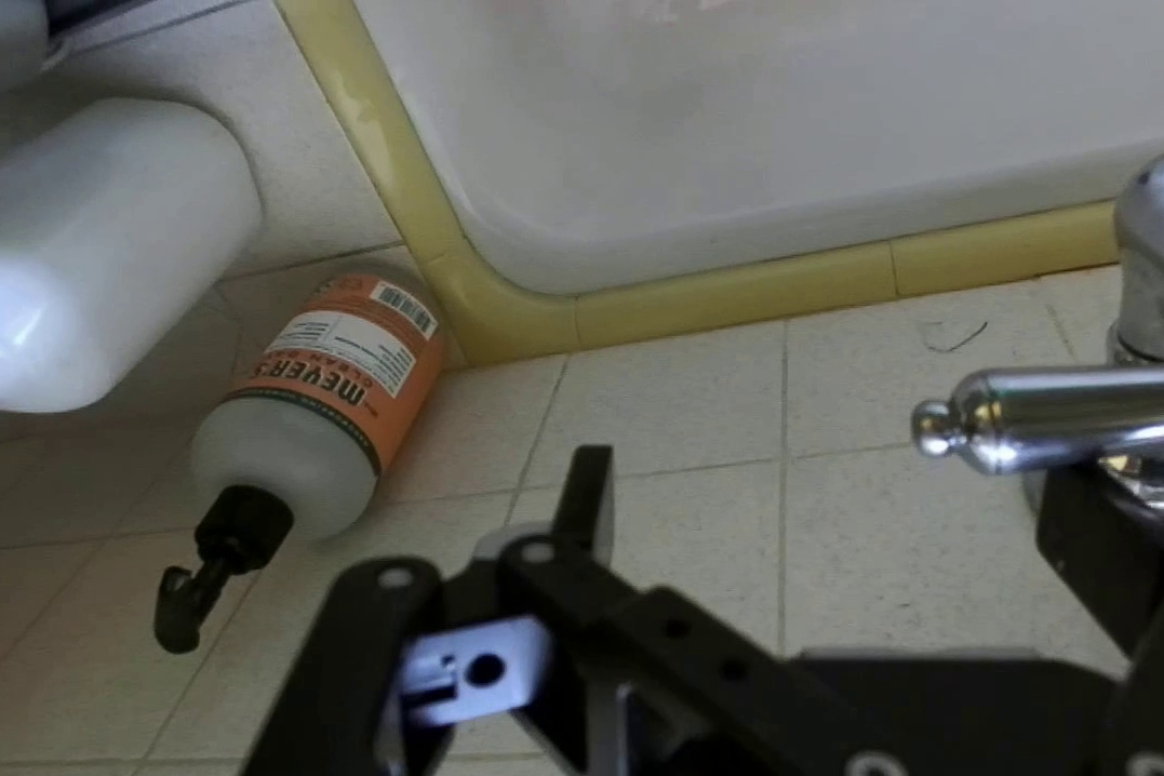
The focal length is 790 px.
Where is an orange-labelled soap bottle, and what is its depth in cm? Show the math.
Location: (332, 361)
Edge pixels: (219, 403), (355, 519)
Size in pixels = sqrt((355 - 219)**2 + (519 - 403)**2) = 179 px
True size ~ 6.6 cm
Distance = focal length * true size / size in pixels = 790 * 6.6 / 179 = 29.1 cm
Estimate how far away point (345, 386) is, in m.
0.310
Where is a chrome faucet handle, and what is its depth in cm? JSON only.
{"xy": [1100, 419], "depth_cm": 13.0}
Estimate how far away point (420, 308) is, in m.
0.363
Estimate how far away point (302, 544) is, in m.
0.334
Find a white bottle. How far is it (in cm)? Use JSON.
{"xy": [106, 252], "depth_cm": 26.9}
